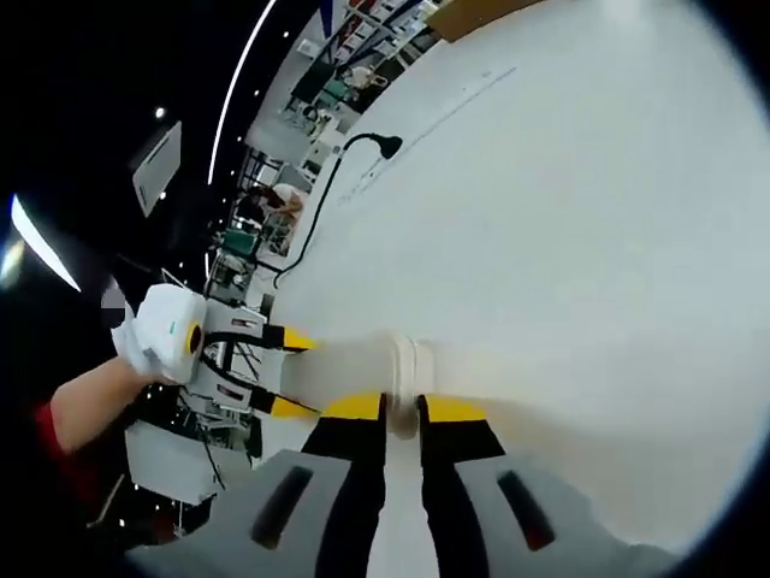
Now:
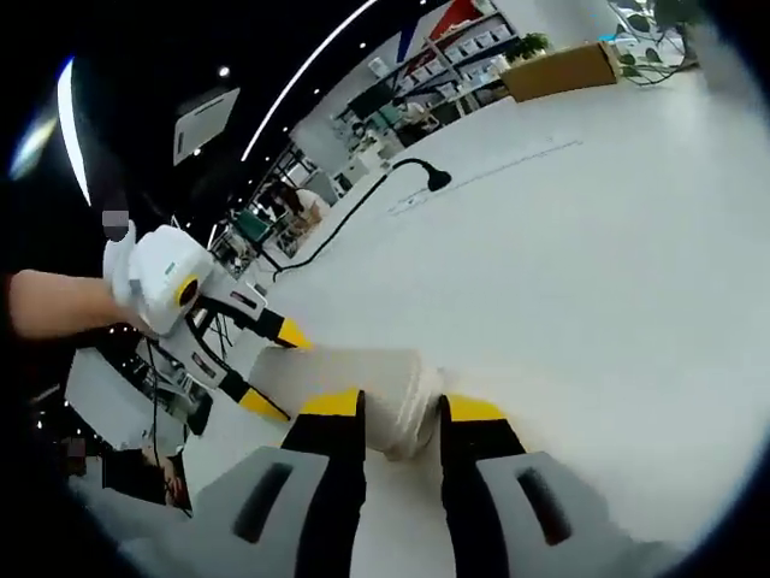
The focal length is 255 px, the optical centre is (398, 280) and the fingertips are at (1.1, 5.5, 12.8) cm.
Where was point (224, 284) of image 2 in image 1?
[223, 316]
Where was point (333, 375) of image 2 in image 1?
[343, 364]
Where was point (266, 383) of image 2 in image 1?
[293, 389]
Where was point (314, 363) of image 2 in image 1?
[327, 358]
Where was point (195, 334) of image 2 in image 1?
[215, 368]
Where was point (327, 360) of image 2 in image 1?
[335, 352]
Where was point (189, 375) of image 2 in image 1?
[223, 406]
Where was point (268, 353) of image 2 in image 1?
[290, 359]
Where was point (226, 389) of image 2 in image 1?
[258, 406]
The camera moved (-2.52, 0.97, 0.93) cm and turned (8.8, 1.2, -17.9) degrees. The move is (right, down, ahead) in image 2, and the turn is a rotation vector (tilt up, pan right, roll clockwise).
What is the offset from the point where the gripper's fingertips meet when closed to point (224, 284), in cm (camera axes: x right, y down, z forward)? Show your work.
Match in image 1: (223, 316)
Lens distortion: too large to triangulate
Depth ≈ 18.4 cm
Right of the camera ≈ -15.2 cm
Down from the camera ≈ 0.4 cm
Offset = (right, down, depth) - fingertips = (-15.2, 0.4, 18.4) - (1.1, 5.5, 12.8) = (-16.3, -5.1, 5.6) cm
Is that point where the fingertips would close? no
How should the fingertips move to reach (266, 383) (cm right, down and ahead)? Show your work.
Match in image 1: (293, 389)
Lens distortion: large, but it mostly cancels out here
Corrected for the turn = (293, 389) rotated by (-8.8, -1.2, 17.9) degrees = (242, 397)
Disparity in x = 242 - 266 = -24 px
Pixels from centre = 242 - 398 = -156 px
Depth = (focal length · move right - pixels from centre · move ahead) / disparity = (255 · (-2.52) - (-156) · 0.93) / (-24) = (-642.6 - (-145.08)) / (-24) = -497.52 / (-24) = 20.7 cm
Right of the camera ≈ -12.7 cm
Down from the camera ≈ 9.9 cm
Offset = (right, down, depth) - fingertips = (-12.7, 9.9, 20.7) - (1.1, 5.5, 12.8) = (-13.8, 4.4, 7.9) cm
Is that point where the fingertips would close? no
